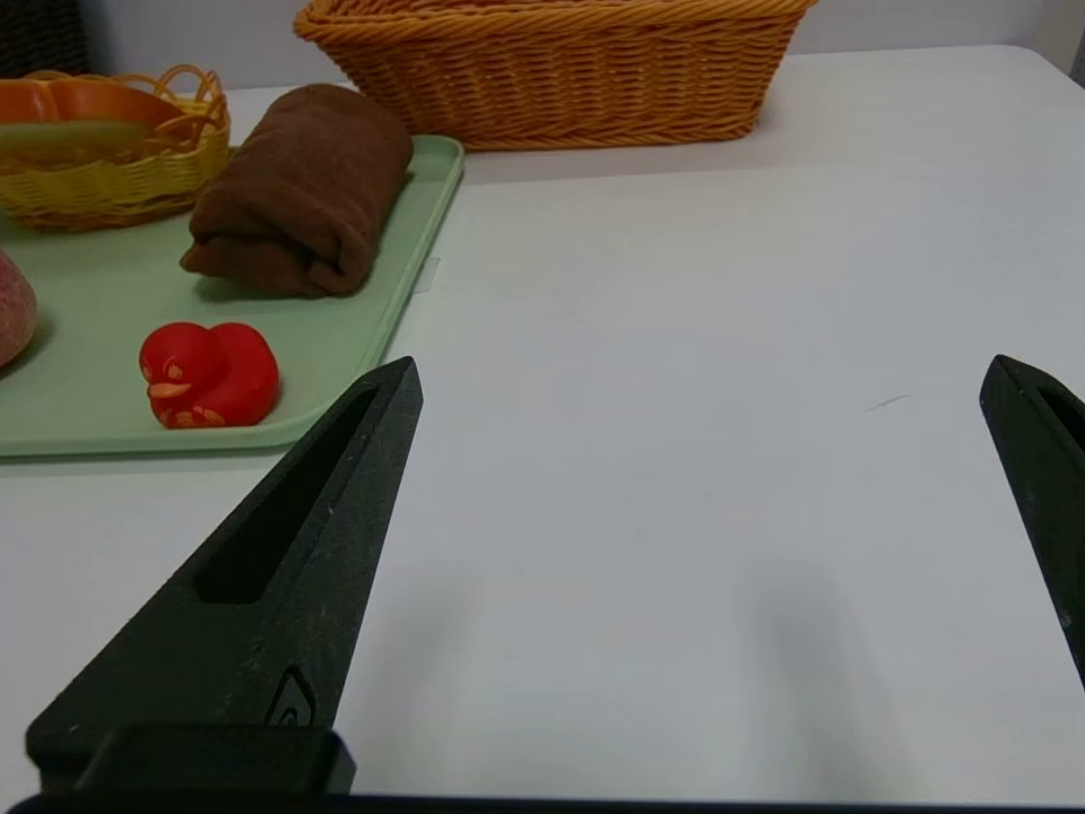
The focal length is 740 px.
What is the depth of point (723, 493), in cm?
23.7
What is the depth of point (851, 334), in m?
0.30
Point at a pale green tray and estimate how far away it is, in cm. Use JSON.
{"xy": [59, 405], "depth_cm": 28.9}
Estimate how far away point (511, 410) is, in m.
0.27
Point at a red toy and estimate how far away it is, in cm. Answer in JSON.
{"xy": [209, 369], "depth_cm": 25.7}
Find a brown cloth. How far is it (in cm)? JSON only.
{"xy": [295, 205], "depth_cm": 30.9}
